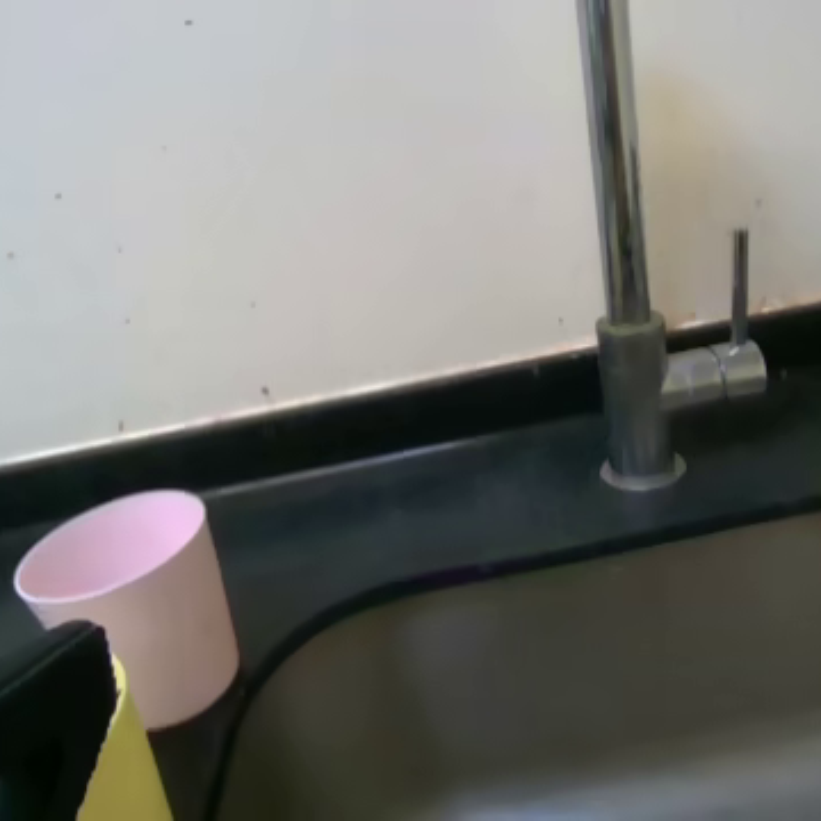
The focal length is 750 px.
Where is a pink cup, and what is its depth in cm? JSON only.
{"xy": [153, 589], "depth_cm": 29.4}
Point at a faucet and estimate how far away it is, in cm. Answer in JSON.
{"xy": [655, 384], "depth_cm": 39.9}
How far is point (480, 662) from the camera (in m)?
0.366
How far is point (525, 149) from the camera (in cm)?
45.0
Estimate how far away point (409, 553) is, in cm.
40.6
